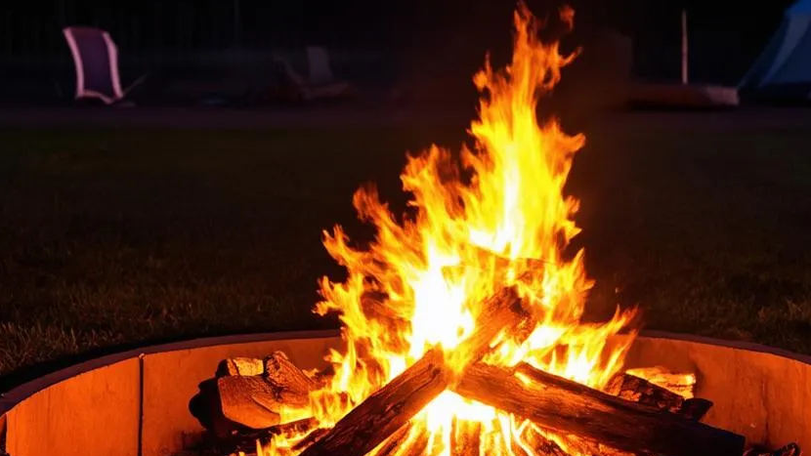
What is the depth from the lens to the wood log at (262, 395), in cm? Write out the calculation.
Edges: (189, 404), (319, 382)
True span across the line of sight ≈ 35.3 cm
Span in the image = √((319 - 189)² + (404 - 382)²) = 132 px
Focal length ≈ 1430 px
Distance = focal length · true span / span in the image = 1430 · 35.3 / 132 = 382.4 cm
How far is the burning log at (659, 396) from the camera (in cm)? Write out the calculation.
Edges: (609, 381), (710, 407)
True span across the line of sight ≈ 27.9 cm
Span in the image = √((710 - 609)² + (407 - 381)²) = 104 px
Distance = focal length · true span / span in the image = 1430 · 27.9 / 104 = 383.6 cm
